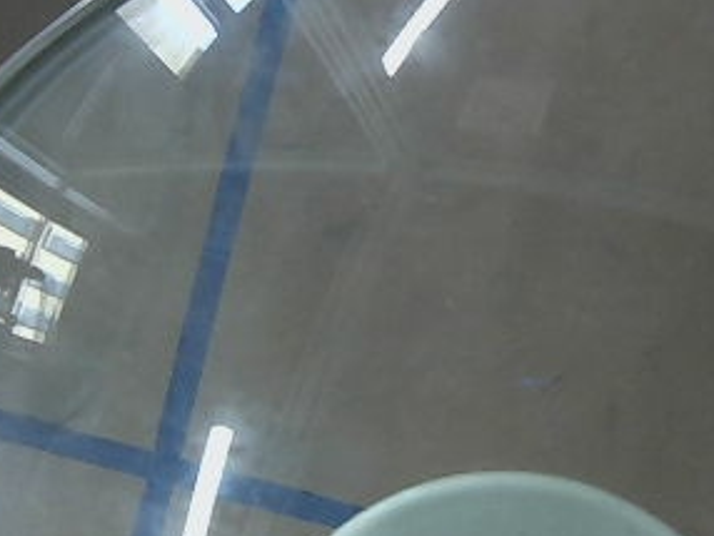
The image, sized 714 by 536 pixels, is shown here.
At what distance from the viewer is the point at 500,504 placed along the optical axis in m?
0.15

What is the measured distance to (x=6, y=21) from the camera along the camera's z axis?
15.40 inches

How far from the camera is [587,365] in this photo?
1.107 feet

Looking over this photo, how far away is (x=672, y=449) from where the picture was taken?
13.91 inches

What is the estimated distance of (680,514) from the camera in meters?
0.36

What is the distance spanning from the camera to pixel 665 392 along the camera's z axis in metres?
0.34

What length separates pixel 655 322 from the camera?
0.34 m

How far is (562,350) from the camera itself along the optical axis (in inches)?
13.16

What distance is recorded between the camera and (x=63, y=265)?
8.72 inches
